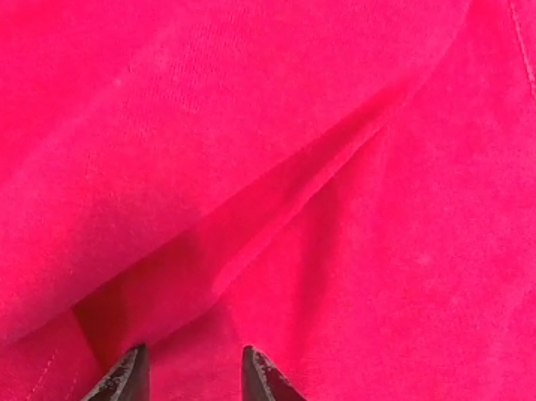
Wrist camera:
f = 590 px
how much do we shift the wrist sideways to center the fingers on the cloth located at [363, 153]
0.046 m right

From the fingertips, how far forward (along the gripper axis) is the cloth?
0.049 m

